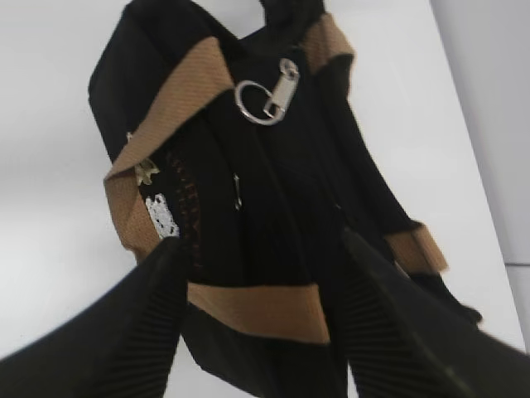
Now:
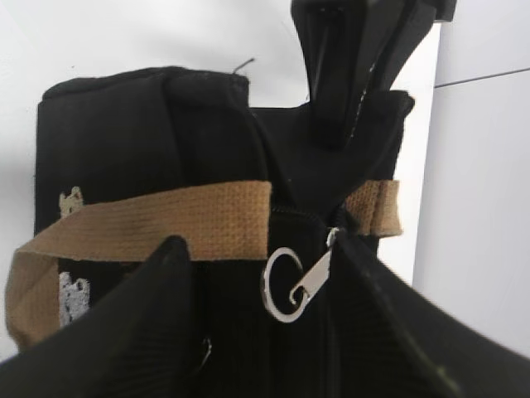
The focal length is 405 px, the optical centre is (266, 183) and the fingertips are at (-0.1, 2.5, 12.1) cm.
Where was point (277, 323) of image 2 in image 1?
[260, 125]
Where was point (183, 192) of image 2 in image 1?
[172, 76]
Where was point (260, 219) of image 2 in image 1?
[217, 61]
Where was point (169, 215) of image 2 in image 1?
[170, 96]
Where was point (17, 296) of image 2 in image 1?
[124, 225]
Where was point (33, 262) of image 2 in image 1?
[121, 191]
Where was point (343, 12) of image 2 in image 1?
out of view
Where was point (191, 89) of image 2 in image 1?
[144, 2]
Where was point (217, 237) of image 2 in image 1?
[199, 88]
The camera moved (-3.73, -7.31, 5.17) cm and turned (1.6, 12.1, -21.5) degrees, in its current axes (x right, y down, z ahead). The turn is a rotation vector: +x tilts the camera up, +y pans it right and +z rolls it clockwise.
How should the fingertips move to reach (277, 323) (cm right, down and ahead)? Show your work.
In image 1: (260, 125)
Lens distortion: small
With the camera's turn undone = (260, 125) rotated by (-1.6, -12.1, 21.5) degrees = (195, 121)
Disparity in y = 121 - 323 = -202 px
Pixels from centre = 121 - 183 = -62 px
Depth = (focal length * move down - pixels from centre * move ahead) / disparity = (405 * (-7.31) - (-62) * 5.17) / (-202) = (-2960.55 - (-320.54)) / (-202) = -2640.01 / (-202) = 13.1 cm
Right of the camera = (x - centre x) * depth / focal length = (277 - 266) * 13.1 / 405 = 0.4 cm
Down from the camera = (y - centre y) * depth / focal length = (323 - 183) * 13.1 / 405 = 4.5 cm
From the fingertips = (right, down, depth) - fingertips = (0.4, 4.5, 13.1) - (-0.1, 2.5, 12.1) = (0.5, 2.0, 1.0) cm
Would closing now pinch that exact spot? no
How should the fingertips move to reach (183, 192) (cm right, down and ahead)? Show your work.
In image 1: (172, 76)
Lens distortion: small
With the camera's turn undone = (172, 76) rotated by (-1.6, -12.1, 21.5) degrees = (127, 37)
Disparity in y = 37 - 192 = -155 px
Pixels from centre = 37 - 183 = -146 px
Depth = (focal length * move down - pixels from centre * move ahead) / disparity = (405 * (-7.31) - (-146) * 5.17) / (-155) = (-2960.55 - (-754.82)) / (-155) = -2205.73 / (-155) = 14.2 cm
Right of the camera = (x - centre x) * depth / focal length = (183 - 266) * 14.2 / 405 = -2.9 cm
Down from the camera = (y - centre y) * depth / focal length = (192 - 183) * 14.2 / 405 = 0.3 cm
From the fingertips = (right, down, depth) - fingertips = (-2.9, 0.3, 14.2) - (-0.1, 2.5, 12.1) = (-2.8, -2.2, 2.1) cm
Would closing now pinch that exact spot? no
